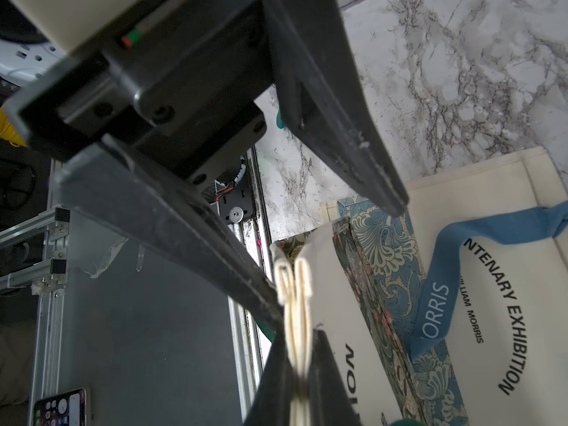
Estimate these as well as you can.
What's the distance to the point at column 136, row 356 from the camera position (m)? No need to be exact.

Roughly 0.47 metres.

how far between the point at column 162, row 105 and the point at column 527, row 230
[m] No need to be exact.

Roughly 0.41 metres.

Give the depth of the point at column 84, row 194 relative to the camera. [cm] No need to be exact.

Roughly 7 centimetres.

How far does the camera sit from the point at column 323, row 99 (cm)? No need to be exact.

Roughly 7 centimetres.

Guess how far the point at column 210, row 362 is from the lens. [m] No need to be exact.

Roughly 0.42 metres.

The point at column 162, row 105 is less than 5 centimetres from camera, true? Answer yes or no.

No.

